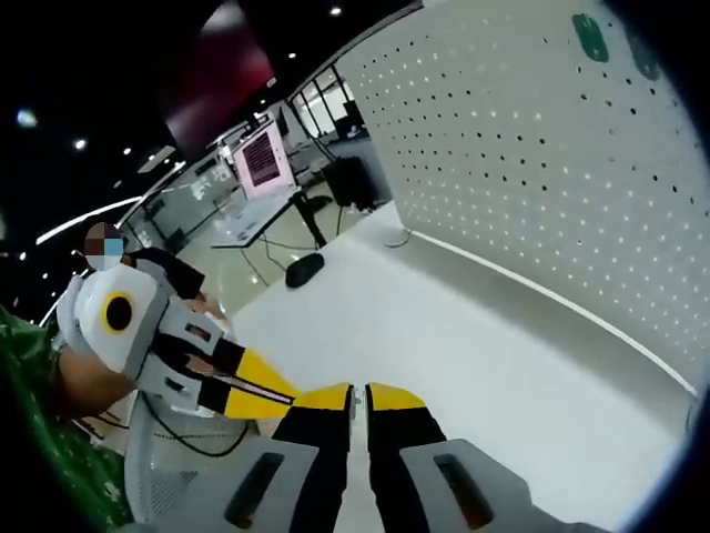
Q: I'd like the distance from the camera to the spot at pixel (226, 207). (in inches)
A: That's 201.5 in.
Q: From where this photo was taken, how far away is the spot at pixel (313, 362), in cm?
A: Depth: 32.8 cm.
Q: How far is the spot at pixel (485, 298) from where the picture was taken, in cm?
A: The depth is 29.5 cm.
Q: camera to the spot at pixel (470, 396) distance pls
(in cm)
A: I'd say 21.0 cm.
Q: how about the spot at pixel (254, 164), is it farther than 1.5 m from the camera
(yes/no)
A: No
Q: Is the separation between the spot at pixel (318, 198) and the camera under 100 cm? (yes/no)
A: No
